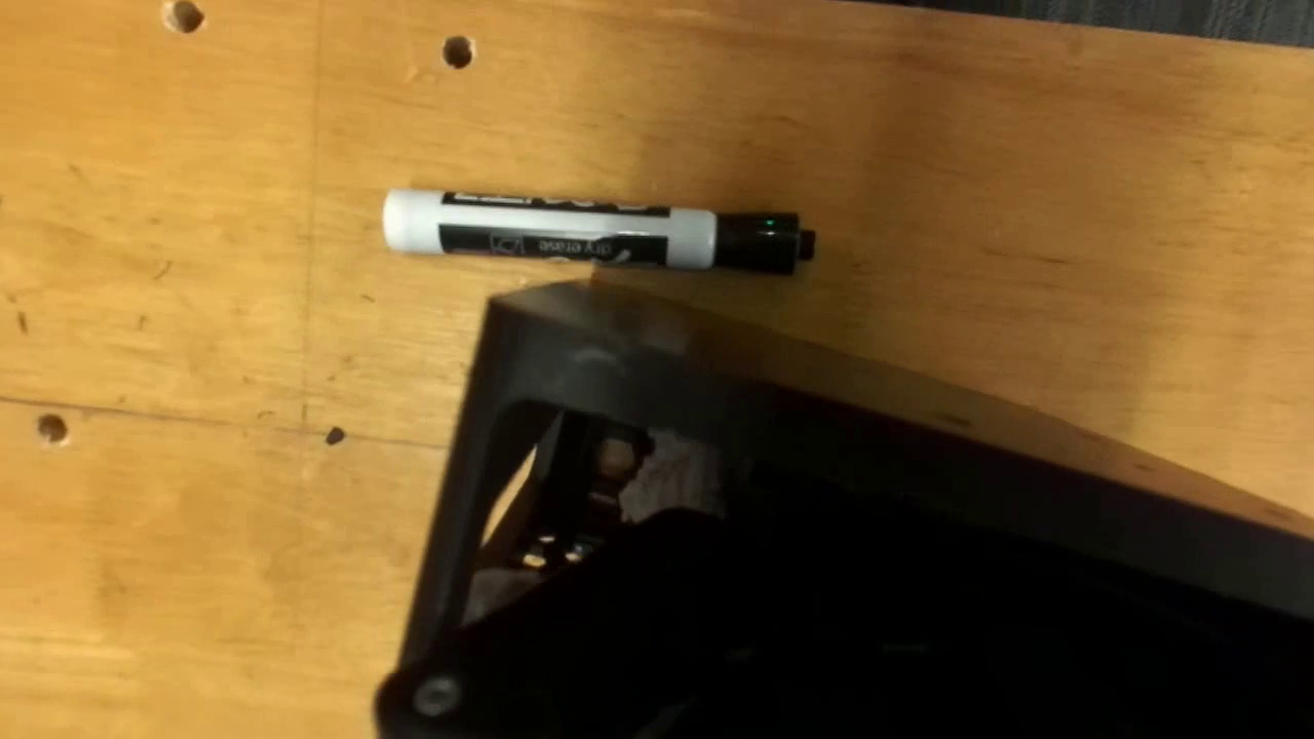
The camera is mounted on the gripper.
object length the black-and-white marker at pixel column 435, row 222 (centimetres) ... 12.4
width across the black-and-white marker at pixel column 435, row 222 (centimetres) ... 1.6
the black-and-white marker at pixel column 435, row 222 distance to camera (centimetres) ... 21.1
